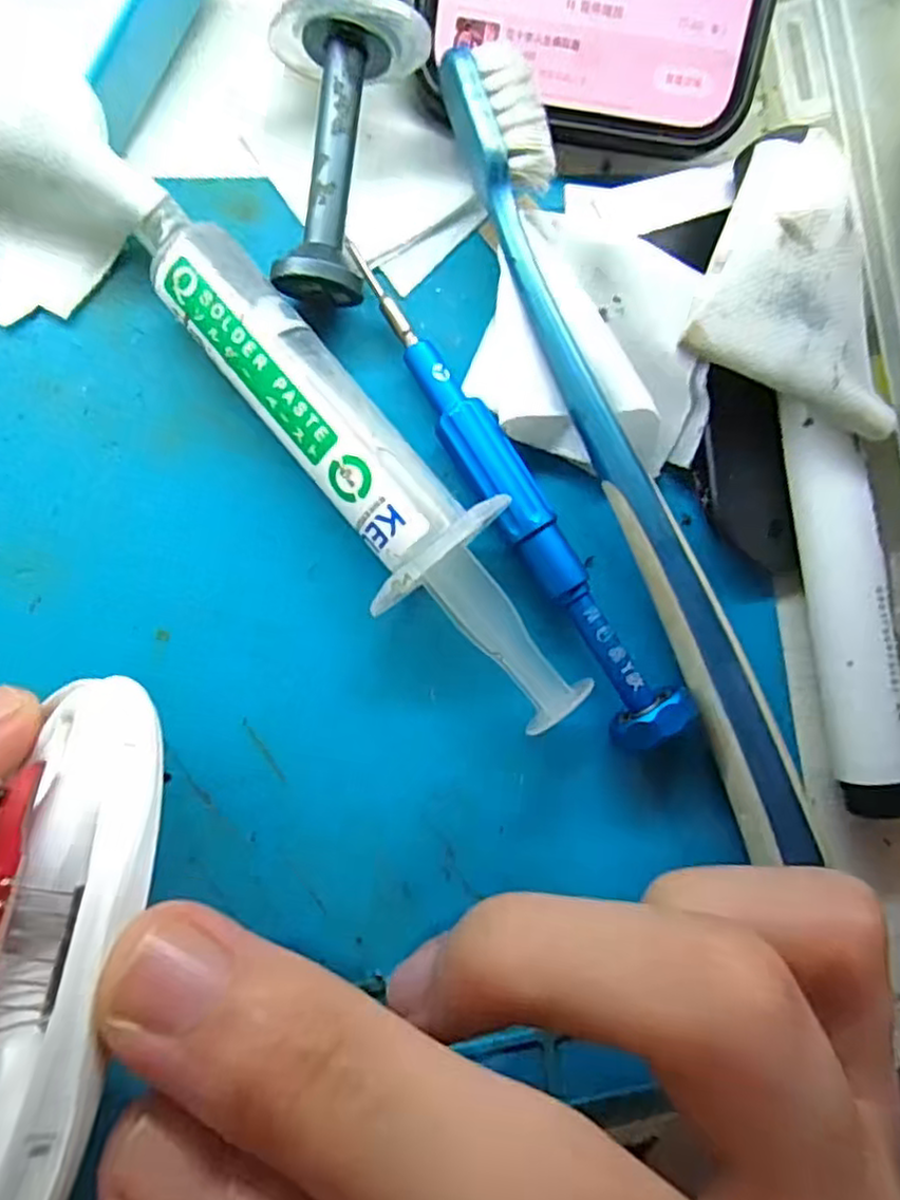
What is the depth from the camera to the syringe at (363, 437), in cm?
13.4
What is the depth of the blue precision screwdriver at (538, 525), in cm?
13.9
